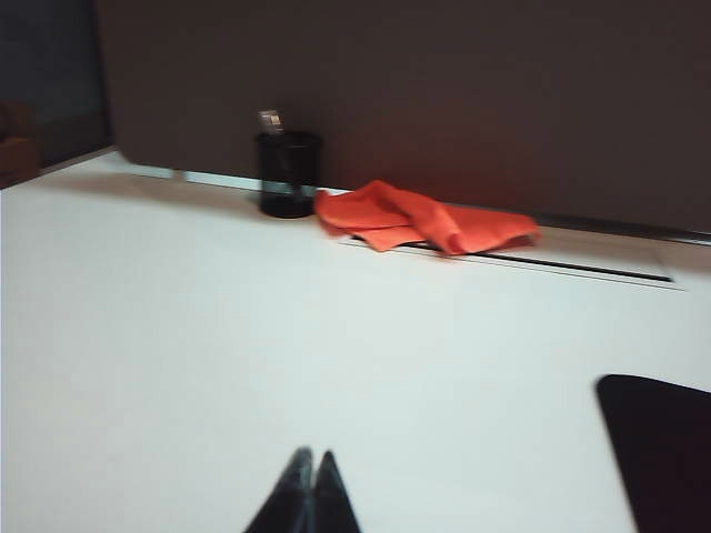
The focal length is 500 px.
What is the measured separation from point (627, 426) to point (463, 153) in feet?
1.401

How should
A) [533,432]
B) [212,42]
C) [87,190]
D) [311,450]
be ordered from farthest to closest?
[87,190] > [212,42] > [533,432] > [311,450]

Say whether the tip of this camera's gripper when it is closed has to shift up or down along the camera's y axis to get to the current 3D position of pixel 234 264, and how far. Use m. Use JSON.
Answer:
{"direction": "up", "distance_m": 0.041}

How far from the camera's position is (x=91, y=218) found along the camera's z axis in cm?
65.2

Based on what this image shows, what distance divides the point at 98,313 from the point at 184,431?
0.181 m

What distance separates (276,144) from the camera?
0.655 m

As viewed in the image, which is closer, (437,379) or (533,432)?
(533,432)

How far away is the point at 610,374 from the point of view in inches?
15.87

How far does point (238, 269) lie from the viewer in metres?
0.540

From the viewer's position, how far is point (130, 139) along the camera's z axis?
793 millimetres

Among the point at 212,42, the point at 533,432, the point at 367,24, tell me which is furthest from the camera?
the point at 212,42

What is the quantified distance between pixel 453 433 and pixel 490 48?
0.477m

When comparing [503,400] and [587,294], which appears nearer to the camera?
[503,400]

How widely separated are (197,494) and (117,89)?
67.5cm

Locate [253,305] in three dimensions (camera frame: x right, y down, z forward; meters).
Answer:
(-0.105, 0.036, 0.474)

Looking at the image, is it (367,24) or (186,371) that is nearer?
(186,371)

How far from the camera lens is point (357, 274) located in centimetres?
54.3

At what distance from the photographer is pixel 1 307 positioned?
0.449 meters

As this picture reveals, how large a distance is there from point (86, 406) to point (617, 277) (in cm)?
53.2

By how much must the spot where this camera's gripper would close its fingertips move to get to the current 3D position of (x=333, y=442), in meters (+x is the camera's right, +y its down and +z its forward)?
(-0.011, 0.075, 0.231)

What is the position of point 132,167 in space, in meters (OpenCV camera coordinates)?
(-0.399, -0.173, 0.870)

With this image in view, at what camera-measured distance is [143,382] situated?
1.211 ft

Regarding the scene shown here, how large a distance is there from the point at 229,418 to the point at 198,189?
0.519 meters

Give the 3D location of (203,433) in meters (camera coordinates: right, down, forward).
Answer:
(-0.104, 0.107, 0.328)

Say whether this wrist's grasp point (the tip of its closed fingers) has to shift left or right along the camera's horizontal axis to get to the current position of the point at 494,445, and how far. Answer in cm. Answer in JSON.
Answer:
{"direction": "right", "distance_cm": 9.4}

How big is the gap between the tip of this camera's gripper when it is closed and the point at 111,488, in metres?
0.250

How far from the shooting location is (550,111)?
0.632 m
